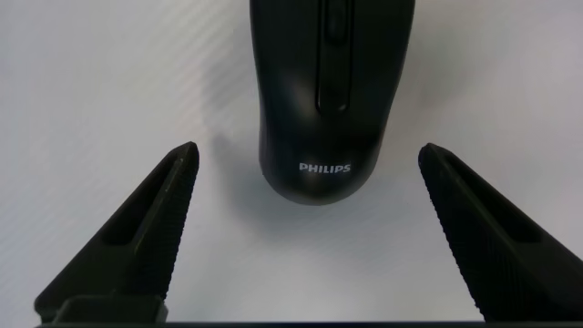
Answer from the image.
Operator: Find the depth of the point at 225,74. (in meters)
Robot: 0.13 meters.
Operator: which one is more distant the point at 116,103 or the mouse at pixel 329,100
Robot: The point at 116,103.
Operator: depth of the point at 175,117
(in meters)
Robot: 0.14 meters.
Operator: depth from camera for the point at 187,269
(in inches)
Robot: 7 inches.
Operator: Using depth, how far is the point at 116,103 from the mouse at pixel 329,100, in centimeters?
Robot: 10 centimeters.
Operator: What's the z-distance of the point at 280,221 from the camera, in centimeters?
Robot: 17 centimeters.
